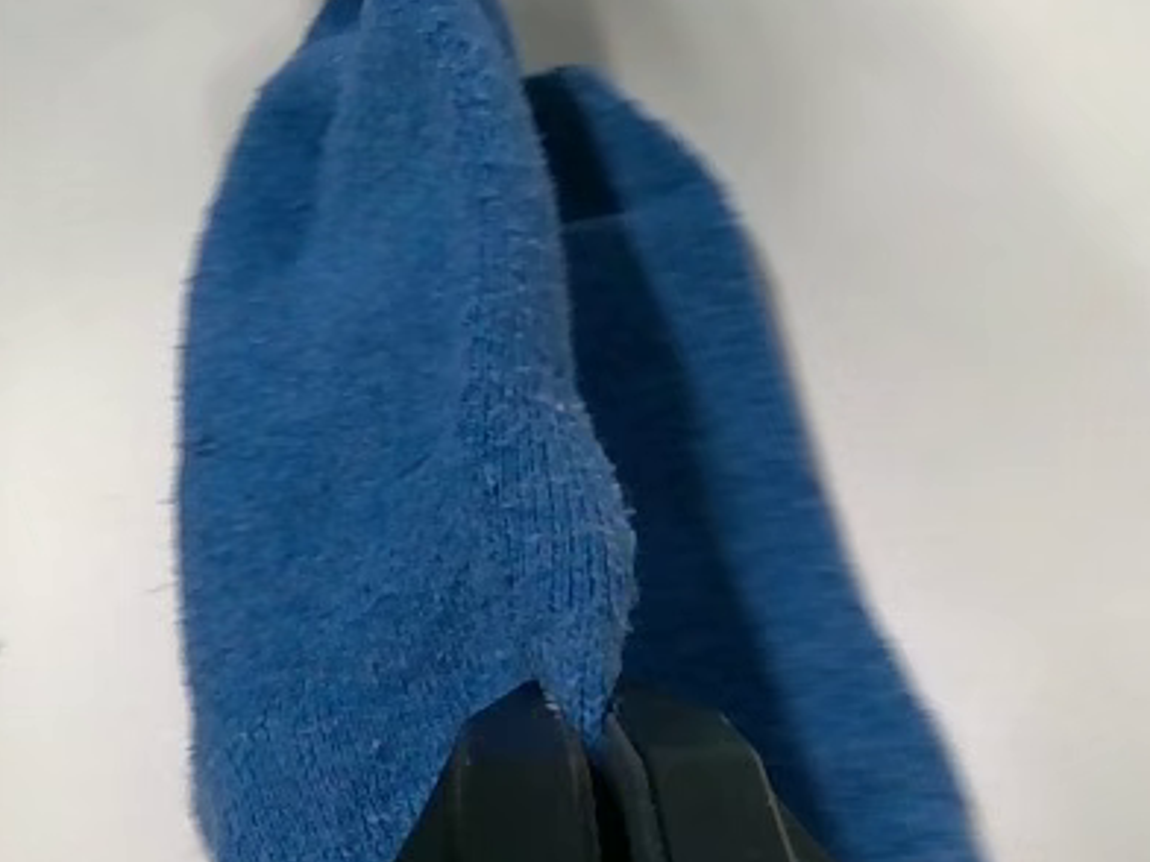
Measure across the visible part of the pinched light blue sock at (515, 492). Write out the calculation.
Real size ≈ 8.9 cm
Endpoints: (185, 622), (783, 387)
Size in pixels = √((783 − 185)² + (622 − 387)²) = 643 px
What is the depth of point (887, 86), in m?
0.176
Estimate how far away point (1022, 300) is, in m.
0.154
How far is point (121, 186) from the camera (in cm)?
23.7
